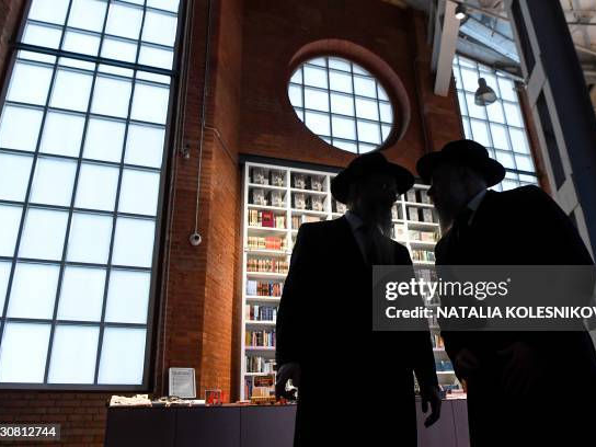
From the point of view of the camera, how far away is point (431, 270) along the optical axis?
685cm

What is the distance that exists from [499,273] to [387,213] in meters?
0.56

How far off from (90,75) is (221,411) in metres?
4.73

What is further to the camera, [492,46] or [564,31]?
[492,46]

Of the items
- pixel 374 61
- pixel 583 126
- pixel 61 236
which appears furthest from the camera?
pixel 374 61

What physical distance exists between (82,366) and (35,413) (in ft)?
1.83

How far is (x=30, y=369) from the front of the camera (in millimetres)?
4696

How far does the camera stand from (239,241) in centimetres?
635

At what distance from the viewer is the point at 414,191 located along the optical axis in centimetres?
751

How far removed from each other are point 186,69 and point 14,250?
313 centimetres

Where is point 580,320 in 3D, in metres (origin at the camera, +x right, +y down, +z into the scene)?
(0.80, 0.28, 1.31)

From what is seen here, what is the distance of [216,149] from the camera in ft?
20.0

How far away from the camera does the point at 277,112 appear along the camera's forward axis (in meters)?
7.36

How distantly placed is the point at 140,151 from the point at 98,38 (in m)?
1.77

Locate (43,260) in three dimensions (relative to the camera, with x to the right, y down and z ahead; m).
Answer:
(-2.72, 0.39, 5.11)

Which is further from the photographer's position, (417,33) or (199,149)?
(417,33)

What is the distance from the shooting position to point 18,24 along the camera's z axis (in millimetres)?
6005

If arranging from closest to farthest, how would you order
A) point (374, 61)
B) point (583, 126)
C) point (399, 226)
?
point (583, 126), point (399, 226), point (374, 61)

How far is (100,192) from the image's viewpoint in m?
5.58

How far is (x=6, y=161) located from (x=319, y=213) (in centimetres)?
383

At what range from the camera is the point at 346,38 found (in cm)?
848

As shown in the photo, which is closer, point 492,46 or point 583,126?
point 583,126

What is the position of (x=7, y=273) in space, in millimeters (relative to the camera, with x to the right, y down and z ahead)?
(-2996, 514, 4938)
